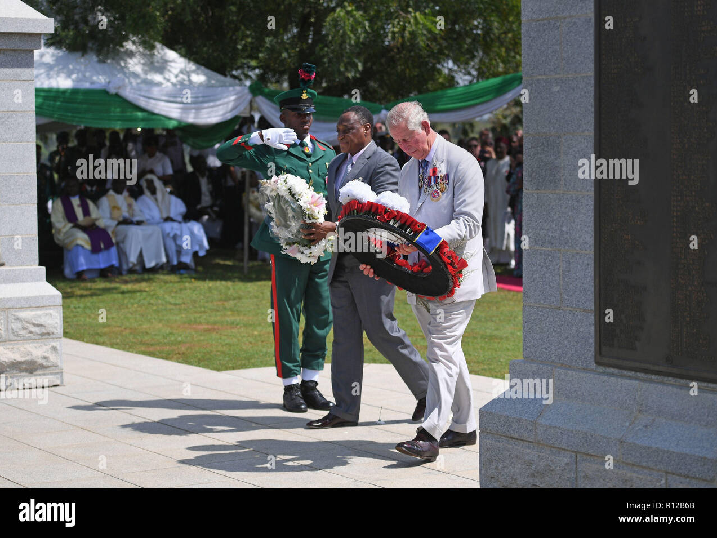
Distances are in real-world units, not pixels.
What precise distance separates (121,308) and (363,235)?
8.57 m

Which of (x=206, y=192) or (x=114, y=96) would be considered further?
(x=206, y=192)

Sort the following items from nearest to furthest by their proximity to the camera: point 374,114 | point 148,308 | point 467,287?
point 467,287
point 148,308
point 374,114

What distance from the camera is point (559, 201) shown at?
194 inches

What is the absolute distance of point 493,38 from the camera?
21.6 metres

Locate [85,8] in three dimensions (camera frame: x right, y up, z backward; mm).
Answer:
(-4735, 4529, -17522)

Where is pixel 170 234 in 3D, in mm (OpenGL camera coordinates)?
(-3317, 606, -17790)

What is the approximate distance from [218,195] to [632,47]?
17206 mm

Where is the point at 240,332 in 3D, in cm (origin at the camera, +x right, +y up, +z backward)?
(-138, -74, -1176)

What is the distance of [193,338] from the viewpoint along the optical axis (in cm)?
1129

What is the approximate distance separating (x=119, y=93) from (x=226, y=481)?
11.4 metres

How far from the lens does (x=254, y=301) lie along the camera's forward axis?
14310 mm

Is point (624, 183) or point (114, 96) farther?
point (114, 96)

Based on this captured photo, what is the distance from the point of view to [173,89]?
16.3 meters

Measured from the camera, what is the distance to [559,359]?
195 inches

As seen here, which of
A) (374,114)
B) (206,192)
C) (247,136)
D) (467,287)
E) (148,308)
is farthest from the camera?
(206,192)

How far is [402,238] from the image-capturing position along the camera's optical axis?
18.3 feet

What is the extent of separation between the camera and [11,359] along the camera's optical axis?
8260mm

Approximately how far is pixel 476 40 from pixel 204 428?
625 inches

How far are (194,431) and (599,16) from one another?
390 centimetres

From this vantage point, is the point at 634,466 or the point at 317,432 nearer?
the point at 634,466

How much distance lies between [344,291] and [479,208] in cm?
135

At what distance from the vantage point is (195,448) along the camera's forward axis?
6416 mm
